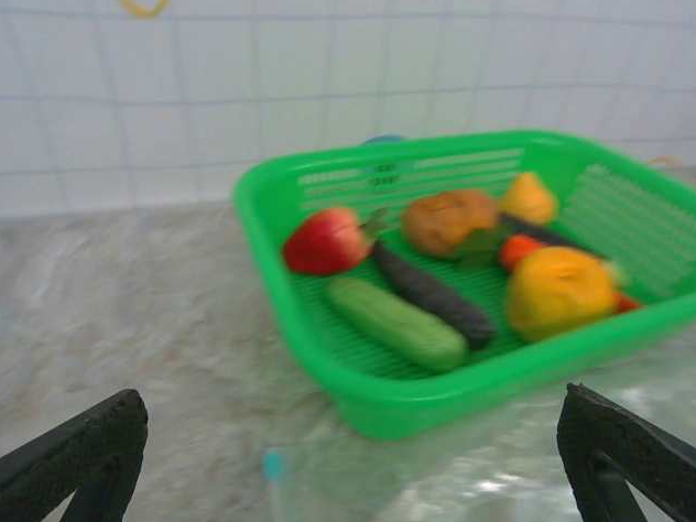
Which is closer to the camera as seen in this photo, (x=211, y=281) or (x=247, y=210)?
(x=247, y=210)

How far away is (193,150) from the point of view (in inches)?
19.37

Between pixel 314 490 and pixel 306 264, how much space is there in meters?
0.19

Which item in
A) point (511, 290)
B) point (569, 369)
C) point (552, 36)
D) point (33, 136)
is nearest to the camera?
point (569, 369)

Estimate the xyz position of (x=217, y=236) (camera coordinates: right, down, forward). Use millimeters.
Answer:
(-136, -26, 449)

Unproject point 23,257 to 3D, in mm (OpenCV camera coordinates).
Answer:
(-308, -4, 405)

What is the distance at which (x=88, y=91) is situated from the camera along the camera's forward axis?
430mm

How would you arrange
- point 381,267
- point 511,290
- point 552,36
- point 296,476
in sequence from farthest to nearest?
point 552,36, point 381,267, point 511,290, point 296,476

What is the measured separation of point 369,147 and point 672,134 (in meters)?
0.55

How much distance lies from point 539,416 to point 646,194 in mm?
239

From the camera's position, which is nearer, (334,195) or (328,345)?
(328,345)

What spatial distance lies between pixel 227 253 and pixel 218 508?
0.790 feet

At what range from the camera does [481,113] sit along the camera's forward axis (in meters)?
0.56

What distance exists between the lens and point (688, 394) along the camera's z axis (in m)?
0.32

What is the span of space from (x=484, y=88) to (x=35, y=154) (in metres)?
0.52

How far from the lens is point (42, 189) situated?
0.47m

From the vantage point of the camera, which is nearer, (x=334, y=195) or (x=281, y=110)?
(x=334, y=195)

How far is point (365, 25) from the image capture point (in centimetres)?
45.9

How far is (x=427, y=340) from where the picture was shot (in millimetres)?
302

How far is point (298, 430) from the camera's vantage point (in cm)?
28.2

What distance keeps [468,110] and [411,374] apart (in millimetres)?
376

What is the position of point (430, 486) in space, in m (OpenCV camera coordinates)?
(0.049, 0.135, 0.257)

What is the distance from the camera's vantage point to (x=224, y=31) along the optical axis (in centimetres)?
42.9
